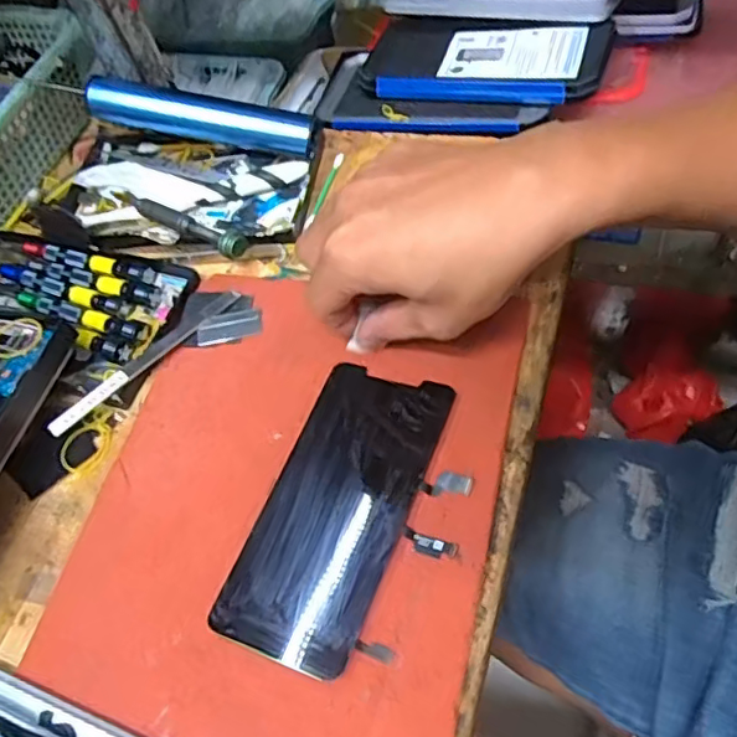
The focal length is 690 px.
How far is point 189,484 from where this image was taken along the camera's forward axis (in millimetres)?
355

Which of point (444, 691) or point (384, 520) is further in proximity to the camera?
point (384, 520)

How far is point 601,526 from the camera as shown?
0.496 metres

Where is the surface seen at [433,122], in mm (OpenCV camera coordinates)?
(46, -174, 491)

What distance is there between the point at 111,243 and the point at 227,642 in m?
0.272

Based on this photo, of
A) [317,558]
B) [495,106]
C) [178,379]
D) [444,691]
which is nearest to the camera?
[444,691]

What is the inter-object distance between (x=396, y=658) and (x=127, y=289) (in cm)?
27.2

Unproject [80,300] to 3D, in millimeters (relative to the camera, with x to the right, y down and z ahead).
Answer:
(-179, -42, 431)

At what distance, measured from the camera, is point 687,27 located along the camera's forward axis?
1.654ft

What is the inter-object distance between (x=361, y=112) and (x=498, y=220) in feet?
0.895

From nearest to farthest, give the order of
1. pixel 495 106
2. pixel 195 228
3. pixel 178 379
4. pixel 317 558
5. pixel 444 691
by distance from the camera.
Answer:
pixel 444 691
pixel 317 558
pixel 178 379
pixel 195 228
pixel 495 106

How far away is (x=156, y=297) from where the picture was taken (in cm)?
42.9

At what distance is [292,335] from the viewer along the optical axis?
15.62 inches

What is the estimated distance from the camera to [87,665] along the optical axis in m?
0.316

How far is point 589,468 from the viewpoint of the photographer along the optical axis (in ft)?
1.729

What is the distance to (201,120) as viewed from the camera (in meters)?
0.464

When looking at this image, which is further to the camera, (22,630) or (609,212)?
(22,630)

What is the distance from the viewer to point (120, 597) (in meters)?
0.332

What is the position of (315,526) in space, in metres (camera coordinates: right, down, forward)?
(-0.025, 0.076, 0.332)

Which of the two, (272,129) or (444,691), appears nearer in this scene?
(444,691)

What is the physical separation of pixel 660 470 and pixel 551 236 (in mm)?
286

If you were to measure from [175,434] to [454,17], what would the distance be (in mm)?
389

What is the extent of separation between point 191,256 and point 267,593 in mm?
228
